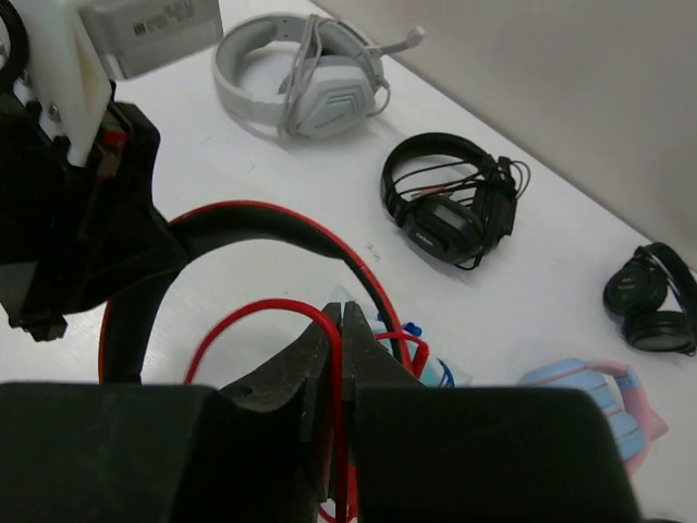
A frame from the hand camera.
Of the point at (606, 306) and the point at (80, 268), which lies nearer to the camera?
point at (80, 268)

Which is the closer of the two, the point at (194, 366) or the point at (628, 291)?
point at (194, 366)

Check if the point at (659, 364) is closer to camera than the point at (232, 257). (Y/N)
N.

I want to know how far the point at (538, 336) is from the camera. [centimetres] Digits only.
52

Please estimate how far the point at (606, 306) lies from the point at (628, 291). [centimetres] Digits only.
4

